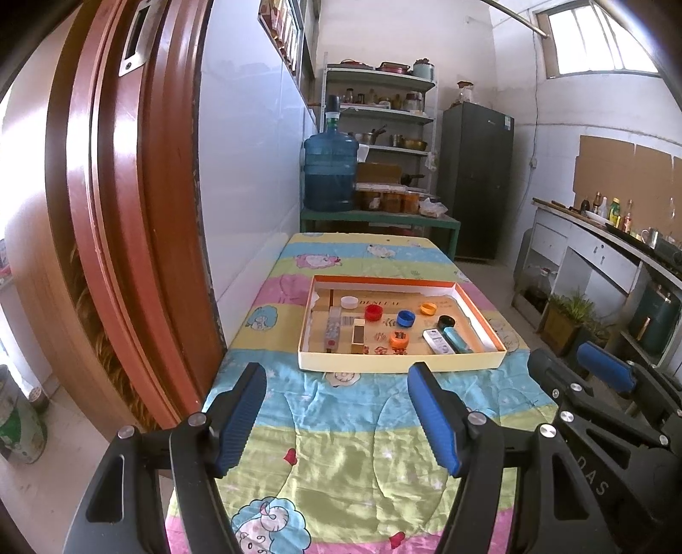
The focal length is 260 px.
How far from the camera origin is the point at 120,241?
7.08 inches

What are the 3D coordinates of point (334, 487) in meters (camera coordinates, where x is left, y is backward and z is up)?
(0.004, -0.198, -0.177)

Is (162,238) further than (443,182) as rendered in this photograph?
No

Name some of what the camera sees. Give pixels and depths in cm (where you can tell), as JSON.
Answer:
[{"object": "white cap", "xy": [348, 301], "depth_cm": 46.5}, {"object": "red cap", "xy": [374, 312], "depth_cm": 44.8}, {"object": "colourful quilt-covered table", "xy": [341, 448], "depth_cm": 23.7}, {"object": "counter", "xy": [605, 256]}, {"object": "orange cap", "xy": [429, 308], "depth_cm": 47.0}, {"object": "dark fridge", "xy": [475, 183], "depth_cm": 190.2}]

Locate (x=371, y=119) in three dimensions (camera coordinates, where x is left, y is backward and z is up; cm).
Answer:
(-31.5, -204.6, 169.3)

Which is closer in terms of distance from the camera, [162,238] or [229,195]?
[162,238]

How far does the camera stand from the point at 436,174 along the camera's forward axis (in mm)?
2101

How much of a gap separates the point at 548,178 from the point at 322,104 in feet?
6.707

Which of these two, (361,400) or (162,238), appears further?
(361,400)

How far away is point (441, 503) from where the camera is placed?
0.176 m

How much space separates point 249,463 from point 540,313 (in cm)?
172.0

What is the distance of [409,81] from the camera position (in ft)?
5.496

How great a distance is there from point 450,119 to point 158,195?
98.28 inches

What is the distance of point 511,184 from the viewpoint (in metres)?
1.969

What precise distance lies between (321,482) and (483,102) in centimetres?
319.8

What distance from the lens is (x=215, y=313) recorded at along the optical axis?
32.6 centimetres

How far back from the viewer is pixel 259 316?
1.424 ft

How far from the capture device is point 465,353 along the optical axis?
322 millimetres
